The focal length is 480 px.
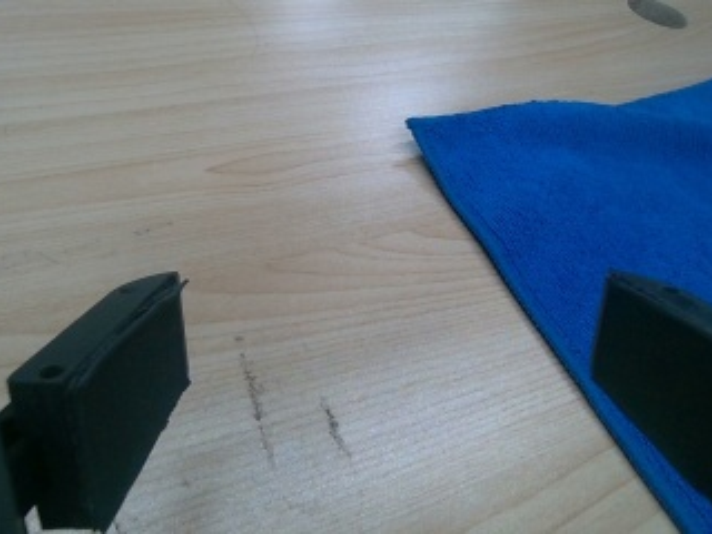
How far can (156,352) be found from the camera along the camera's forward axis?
81 mm

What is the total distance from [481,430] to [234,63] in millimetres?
214

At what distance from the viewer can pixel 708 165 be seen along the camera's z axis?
10.48 inches

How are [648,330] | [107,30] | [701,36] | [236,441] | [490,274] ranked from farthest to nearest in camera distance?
[701,36] → [107,30] → [490,274] → [236,441] → [648,330]

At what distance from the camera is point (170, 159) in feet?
0.66

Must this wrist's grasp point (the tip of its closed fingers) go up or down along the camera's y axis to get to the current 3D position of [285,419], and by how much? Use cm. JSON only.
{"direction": "down", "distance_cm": 3.9}

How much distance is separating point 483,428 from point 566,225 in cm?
10.9

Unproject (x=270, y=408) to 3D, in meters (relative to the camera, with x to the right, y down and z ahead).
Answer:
(-0.027, 0.044, 0.148)

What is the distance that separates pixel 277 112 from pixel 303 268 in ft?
0.31

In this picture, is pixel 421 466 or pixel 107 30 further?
pixel 107 30

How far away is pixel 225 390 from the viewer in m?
0.15

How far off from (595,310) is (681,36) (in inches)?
12.20

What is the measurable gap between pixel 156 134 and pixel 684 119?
0.931 feet

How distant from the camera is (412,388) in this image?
16.1 cm

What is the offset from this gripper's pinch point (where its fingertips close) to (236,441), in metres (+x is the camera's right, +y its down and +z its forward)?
(-0.040, 0.044, 0.026)

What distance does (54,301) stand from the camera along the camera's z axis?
0.15 m

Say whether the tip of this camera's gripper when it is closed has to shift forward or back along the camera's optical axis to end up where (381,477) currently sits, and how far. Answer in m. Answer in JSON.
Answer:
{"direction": "forward", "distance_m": 0.028}

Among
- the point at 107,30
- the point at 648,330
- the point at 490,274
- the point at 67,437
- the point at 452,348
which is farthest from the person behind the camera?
the point at 107,30

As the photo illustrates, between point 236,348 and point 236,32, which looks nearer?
point 236,348

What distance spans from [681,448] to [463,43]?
28.9cm

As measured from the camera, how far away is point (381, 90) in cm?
26.1

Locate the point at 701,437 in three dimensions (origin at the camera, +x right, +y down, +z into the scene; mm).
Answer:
(52, 26, 74)

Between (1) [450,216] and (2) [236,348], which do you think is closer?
(2) [236,348]

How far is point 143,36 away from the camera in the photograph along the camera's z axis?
252 mm

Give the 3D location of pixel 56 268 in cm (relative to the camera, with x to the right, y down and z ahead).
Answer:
(-10.3, 0.0, 16.2)

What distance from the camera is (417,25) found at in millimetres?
313

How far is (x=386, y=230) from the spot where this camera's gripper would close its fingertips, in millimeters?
90
